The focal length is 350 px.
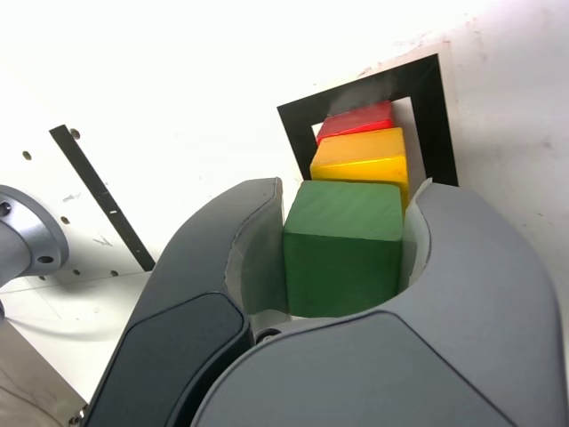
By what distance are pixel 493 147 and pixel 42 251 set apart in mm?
392

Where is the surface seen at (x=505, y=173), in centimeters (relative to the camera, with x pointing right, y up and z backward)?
(13.6, 2.4, -20.9)

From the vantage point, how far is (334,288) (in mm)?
119

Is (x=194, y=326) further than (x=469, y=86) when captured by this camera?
No

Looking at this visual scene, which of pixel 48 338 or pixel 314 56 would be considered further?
pixel 48 338

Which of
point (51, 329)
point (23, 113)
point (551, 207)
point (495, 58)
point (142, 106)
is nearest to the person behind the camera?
point (495, 58)

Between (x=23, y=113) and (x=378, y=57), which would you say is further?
(x=23, y=113)

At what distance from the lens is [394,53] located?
192 mm

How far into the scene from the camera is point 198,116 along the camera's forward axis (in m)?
0.241

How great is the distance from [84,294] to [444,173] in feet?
1.261

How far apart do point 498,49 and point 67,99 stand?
287 mm

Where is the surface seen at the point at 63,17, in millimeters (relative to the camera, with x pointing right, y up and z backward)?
(-145, 130, -228)

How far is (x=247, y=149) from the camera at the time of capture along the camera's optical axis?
24.4cm

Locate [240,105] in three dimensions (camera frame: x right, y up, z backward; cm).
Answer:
(-2.7, 7.2, -22.9)

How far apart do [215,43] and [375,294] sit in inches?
7.02

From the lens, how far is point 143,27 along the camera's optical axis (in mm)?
218

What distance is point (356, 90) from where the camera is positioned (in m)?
0.207

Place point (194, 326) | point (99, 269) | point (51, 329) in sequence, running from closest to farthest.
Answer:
point (194, 326) → point (99, 269) → point (51, 329)

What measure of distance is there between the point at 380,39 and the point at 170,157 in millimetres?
166

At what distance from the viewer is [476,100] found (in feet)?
0.634

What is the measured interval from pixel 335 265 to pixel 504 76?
153mm

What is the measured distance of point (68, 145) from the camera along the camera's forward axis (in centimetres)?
28.3

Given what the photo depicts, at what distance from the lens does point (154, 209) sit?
29.6cm
